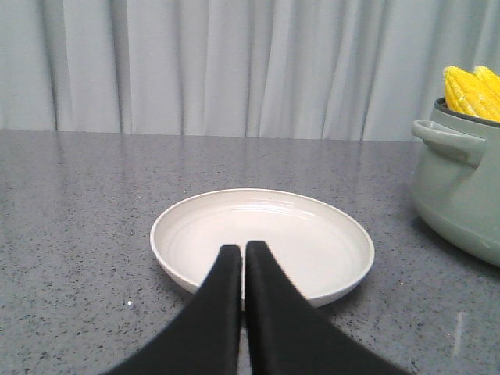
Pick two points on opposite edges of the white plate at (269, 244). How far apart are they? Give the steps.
Physical size: about 18.9 cm
Endpoints: (150, 231), (373, 257)
Apparent size = sqrt((373 - 150)^2 + (257 - 231)^2) = 225 px
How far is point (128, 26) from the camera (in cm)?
69.2
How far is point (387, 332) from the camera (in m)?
0.28
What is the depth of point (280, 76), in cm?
74.0
